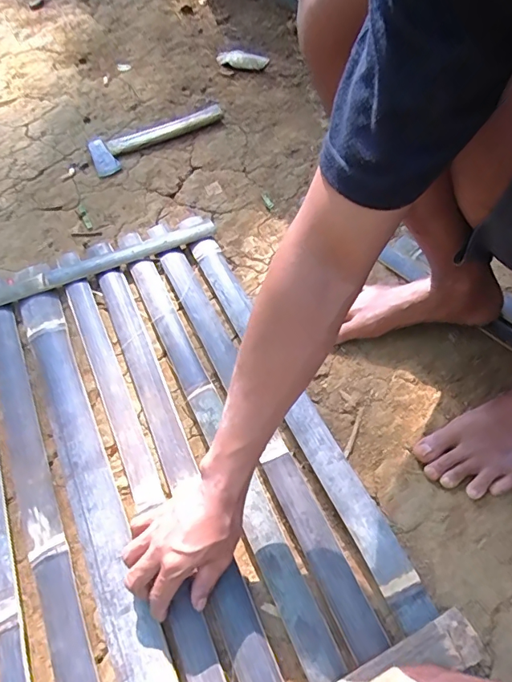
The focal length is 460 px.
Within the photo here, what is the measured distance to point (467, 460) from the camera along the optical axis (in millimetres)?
528

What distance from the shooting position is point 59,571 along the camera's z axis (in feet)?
1.611

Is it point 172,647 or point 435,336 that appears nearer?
point 172,647

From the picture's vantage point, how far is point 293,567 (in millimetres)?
476

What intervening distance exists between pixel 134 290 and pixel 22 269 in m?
0.180

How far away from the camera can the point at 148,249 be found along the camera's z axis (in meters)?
0.723

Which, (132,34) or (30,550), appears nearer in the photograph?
(30,550)

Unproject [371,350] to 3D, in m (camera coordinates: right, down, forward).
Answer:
(0.159, 0.013, 0.628)

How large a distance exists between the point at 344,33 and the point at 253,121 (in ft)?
2.020

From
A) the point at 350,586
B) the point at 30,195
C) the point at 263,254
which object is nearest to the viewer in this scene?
the point at 350,586

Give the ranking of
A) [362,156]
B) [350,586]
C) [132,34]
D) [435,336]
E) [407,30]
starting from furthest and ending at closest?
1. [132,34]
2. [435,336]
3. [350,586]
4. [362,156]
5. [407,30]

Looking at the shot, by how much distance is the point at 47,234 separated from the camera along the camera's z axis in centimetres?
77.2

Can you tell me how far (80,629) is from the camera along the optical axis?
46.1 centimetres

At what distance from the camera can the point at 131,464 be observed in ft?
1.769

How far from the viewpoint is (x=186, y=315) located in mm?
682

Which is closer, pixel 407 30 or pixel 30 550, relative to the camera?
pixel 407 30

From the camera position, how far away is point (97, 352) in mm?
624

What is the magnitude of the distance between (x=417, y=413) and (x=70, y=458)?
1.428 ft

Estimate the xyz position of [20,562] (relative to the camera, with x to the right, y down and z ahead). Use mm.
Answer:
(-263, 248, 509)

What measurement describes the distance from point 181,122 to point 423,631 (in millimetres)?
882

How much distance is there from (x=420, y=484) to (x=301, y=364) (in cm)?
26.3

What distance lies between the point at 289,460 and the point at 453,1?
1.442 feet

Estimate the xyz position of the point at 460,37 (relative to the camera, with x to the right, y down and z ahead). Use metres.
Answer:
(0.104, -0.155, 0.232)
